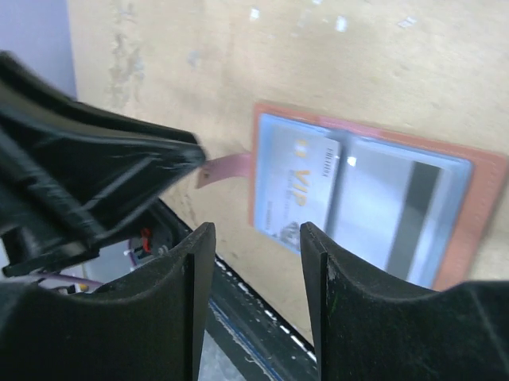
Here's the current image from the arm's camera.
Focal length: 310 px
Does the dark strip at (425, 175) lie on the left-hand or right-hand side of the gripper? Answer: Right
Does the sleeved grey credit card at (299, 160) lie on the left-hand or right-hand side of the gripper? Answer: Right
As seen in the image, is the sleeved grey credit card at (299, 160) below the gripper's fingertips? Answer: No
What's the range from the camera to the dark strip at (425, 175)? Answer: 160 mm
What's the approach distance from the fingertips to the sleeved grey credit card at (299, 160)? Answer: 73 mm
